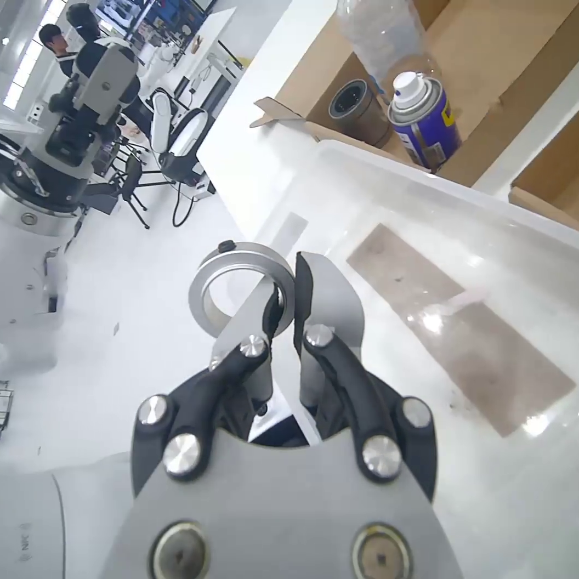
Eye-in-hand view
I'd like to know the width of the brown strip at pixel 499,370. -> It's about 5.9 centimetres across.
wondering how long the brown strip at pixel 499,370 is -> Roughly 21.0 centimetres at its longest.
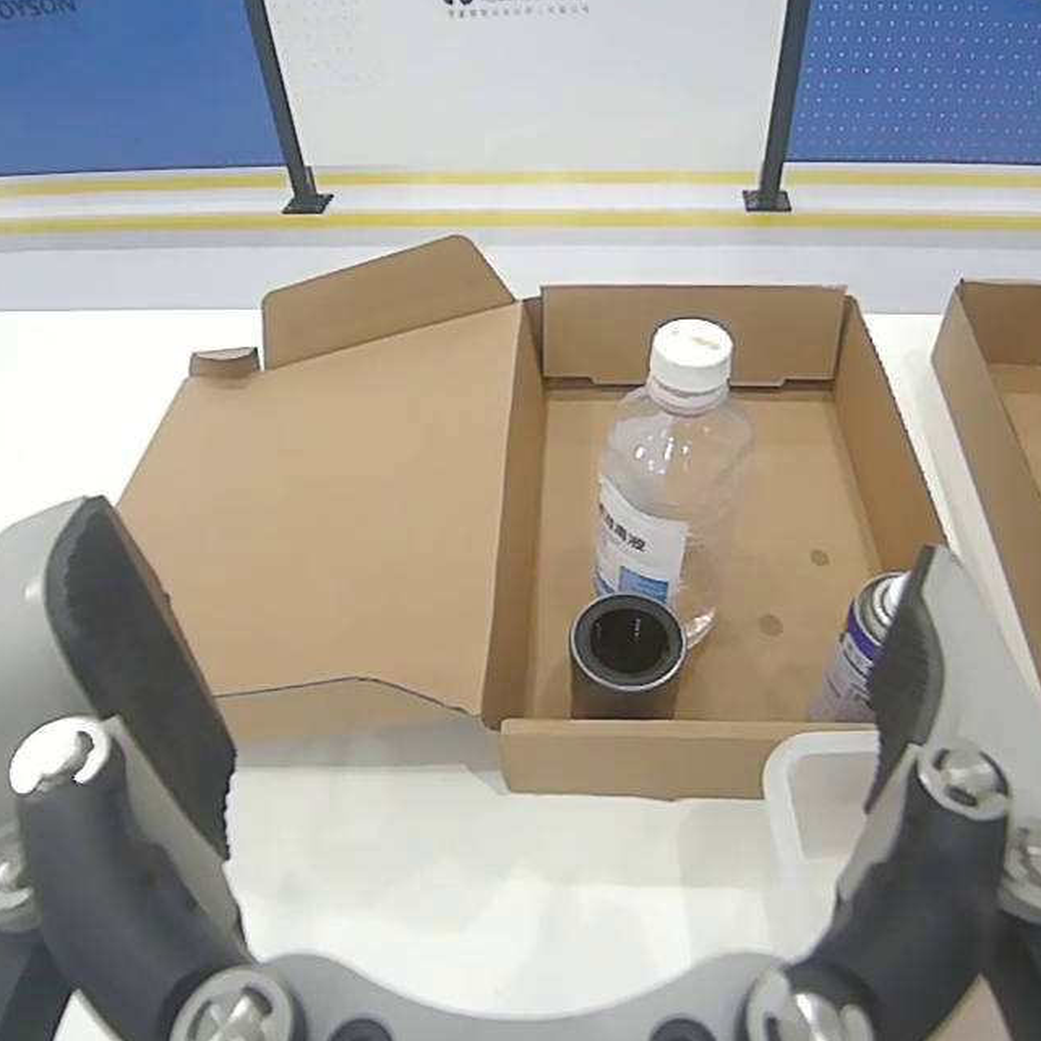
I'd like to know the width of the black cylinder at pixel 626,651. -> It's about 4.8 centimetres across.
